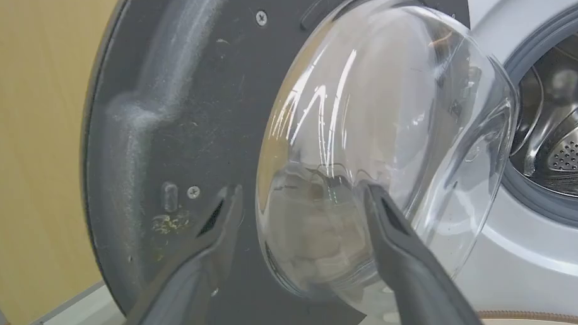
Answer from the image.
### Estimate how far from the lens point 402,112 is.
approx. 223 mm

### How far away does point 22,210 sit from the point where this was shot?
approx. 584 mm

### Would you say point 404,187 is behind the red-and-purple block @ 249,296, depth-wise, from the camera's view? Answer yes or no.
This image doesn't seem to have a red-and-purple block in it.

